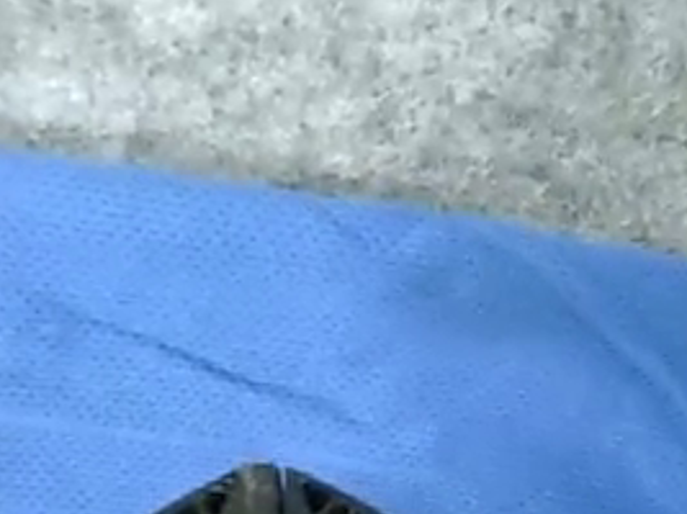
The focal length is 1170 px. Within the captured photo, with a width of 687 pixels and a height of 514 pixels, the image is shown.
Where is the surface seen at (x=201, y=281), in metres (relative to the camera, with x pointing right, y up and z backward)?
(-0.019, -0.003, -0.155)

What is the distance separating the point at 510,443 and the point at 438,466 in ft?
0.034

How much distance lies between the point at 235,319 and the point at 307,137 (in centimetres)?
2.6

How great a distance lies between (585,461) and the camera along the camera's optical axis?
0.157 metres

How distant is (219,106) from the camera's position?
0.152m

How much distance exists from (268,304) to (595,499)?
51mm

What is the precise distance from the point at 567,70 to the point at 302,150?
3.6 cm

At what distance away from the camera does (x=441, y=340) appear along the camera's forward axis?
6.18 inches

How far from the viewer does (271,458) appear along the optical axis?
16.0 centimetres

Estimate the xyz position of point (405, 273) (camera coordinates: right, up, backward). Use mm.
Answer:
(8, -2, -154)

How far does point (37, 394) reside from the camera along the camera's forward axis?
0.157 metres

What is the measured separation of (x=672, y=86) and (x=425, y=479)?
6.1 centimetres

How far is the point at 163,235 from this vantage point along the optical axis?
153 millimetres

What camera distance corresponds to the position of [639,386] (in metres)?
0.156

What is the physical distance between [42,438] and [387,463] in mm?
47

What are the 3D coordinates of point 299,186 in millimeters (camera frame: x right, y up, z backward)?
(-6, 9, -155)

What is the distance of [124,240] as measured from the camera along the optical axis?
0.501ft

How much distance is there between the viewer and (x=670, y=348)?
0.157 meters
